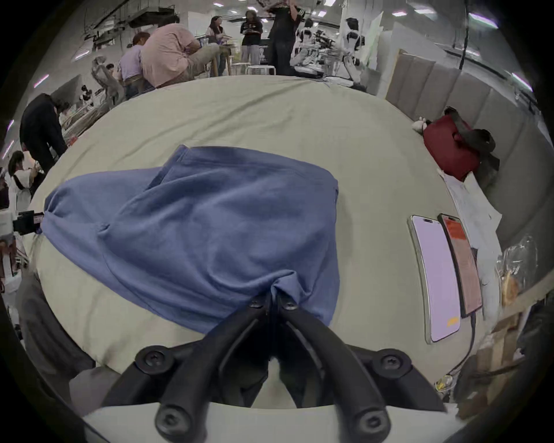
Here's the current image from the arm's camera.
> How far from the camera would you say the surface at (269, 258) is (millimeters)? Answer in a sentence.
Measured from the camera, the surface at (269, 258) is 113 mm away.
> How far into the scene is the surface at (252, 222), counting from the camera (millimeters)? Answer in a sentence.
The camera sees the surface at (252, 222) at a depth of 131 mm.
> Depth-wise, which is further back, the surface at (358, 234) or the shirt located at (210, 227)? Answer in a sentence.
Of the surface at (358, 234) and the shirt located at (210, 227), the one with the larger depth is the surface at (358, 234).
